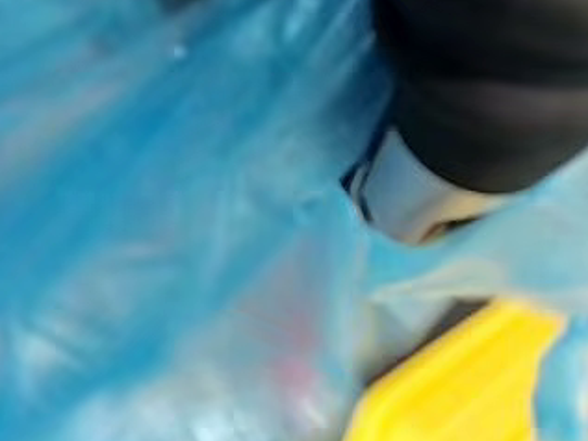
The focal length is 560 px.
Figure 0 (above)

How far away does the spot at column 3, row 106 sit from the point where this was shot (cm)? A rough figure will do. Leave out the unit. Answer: 12
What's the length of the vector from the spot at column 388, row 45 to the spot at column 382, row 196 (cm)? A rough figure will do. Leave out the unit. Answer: 4
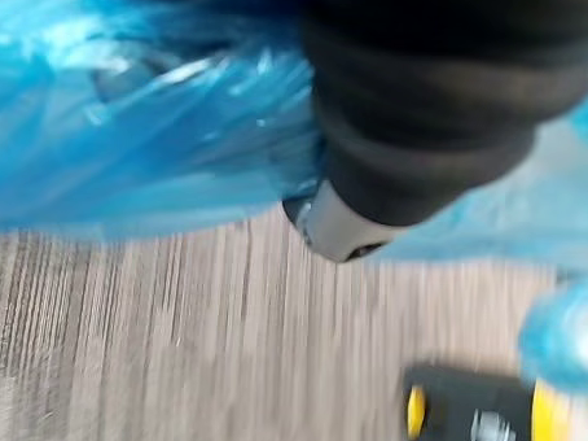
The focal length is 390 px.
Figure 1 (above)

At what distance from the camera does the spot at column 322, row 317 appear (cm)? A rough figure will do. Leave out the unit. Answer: 109
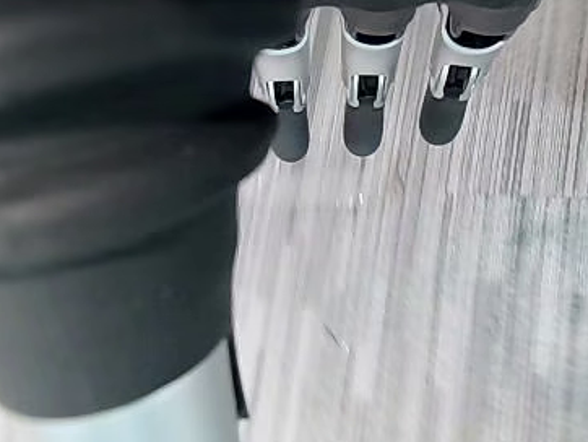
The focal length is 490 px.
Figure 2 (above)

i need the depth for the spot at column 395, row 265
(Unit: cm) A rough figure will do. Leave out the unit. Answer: 67
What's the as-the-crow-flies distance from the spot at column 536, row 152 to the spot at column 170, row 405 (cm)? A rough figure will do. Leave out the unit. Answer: 60
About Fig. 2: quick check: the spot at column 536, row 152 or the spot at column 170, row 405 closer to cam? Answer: spot at column 170, row 405
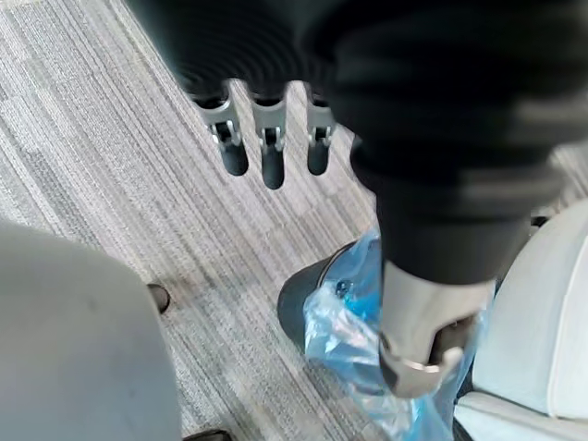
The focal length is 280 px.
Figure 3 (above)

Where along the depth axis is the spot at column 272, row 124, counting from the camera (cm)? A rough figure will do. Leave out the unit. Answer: 15
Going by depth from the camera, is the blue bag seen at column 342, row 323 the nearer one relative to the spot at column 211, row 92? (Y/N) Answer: N
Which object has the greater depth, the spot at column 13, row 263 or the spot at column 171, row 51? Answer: spot at column 13, row 263
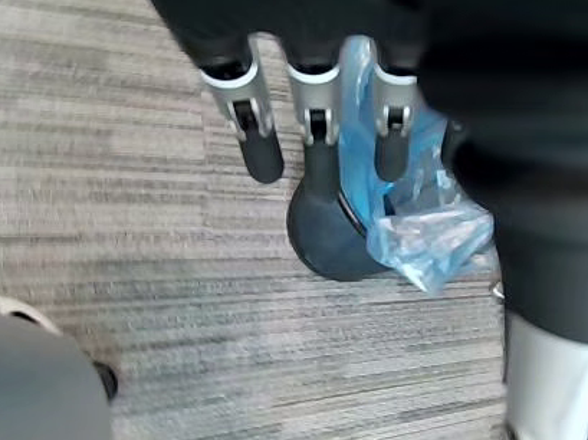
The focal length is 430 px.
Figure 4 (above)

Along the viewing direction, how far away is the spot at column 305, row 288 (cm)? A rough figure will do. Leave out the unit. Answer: 59
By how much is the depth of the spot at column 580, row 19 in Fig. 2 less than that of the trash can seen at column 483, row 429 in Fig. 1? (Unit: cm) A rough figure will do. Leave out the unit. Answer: 62
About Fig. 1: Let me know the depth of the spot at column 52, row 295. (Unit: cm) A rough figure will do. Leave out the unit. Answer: 56
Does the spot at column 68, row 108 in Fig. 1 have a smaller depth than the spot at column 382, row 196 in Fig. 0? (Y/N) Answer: Y
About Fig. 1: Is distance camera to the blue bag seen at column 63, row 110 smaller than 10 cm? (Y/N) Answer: Y
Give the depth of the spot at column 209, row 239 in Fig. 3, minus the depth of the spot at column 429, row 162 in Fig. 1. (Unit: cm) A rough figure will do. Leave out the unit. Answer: 49
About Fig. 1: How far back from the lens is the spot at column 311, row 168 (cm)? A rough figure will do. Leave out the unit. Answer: 9
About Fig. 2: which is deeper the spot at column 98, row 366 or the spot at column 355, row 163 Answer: spot at column 355, row 163
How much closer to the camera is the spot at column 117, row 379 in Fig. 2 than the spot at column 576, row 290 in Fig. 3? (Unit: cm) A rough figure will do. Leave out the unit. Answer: 38
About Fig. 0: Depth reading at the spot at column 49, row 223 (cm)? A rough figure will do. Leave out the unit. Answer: 13
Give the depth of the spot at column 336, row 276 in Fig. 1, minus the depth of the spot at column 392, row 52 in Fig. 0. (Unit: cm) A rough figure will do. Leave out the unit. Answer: 109
